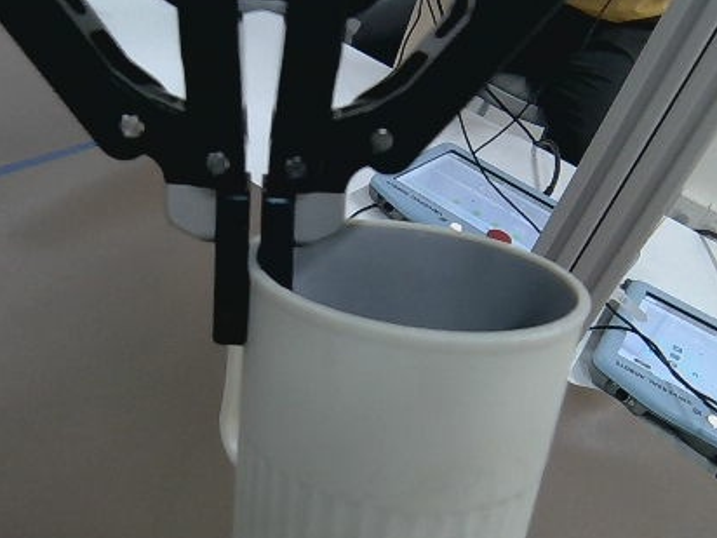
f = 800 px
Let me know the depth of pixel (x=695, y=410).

around 31.2 in

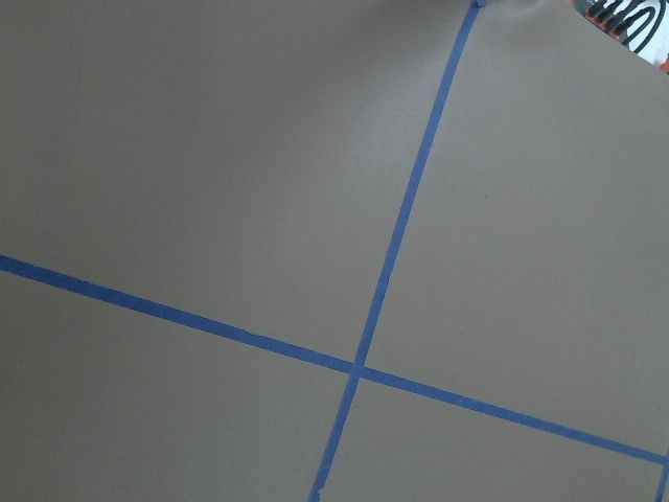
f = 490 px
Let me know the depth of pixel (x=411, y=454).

around 16.9 in

